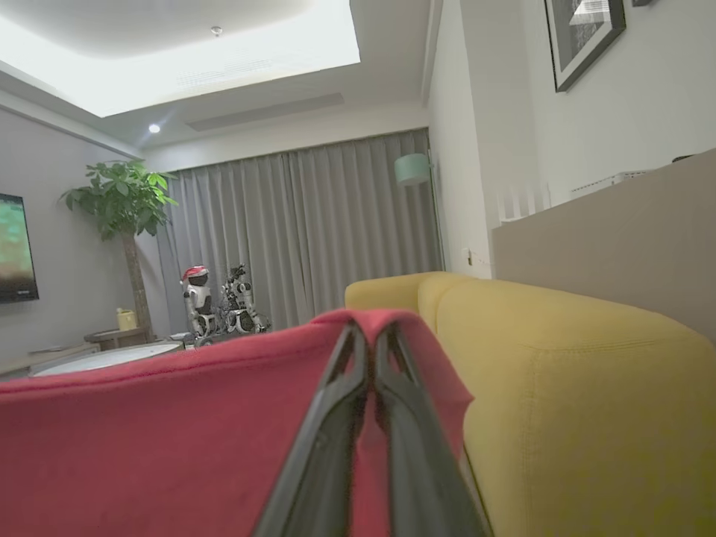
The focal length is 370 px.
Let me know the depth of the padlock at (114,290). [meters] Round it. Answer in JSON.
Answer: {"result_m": null}
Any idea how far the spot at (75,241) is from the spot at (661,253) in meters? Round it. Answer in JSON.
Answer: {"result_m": 3.7}
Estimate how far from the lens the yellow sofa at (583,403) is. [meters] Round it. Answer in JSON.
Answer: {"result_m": 0.4}
